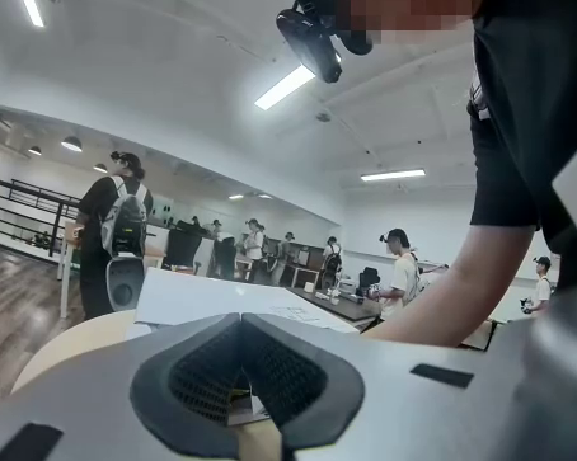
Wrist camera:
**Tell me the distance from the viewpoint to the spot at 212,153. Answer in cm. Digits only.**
312.7

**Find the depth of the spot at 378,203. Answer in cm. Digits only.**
516.7

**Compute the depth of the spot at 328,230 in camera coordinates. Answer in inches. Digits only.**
227.8

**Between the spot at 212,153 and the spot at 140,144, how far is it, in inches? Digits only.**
50.3

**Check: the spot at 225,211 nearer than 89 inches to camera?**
no

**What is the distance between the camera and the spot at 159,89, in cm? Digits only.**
230.8

